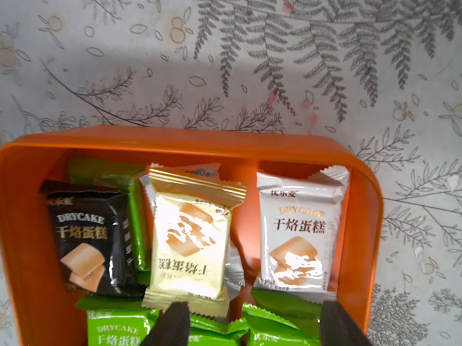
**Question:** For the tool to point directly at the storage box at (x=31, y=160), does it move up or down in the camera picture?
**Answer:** up

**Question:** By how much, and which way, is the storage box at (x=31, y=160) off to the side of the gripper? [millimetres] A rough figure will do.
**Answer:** left by 121 mm

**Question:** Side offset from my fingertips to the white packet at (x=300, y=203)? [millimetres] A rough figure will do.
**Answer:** right by 26 mm

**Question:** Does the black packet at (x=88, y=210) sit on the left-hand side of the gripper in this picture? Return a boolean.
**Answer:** true

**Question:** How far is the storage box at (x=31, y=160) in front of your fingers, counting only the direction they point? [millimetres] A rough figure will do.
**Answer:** 64 mm

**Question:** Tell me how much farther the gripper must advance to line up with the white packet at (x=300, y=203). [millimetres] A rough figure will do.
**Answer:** 63 mm

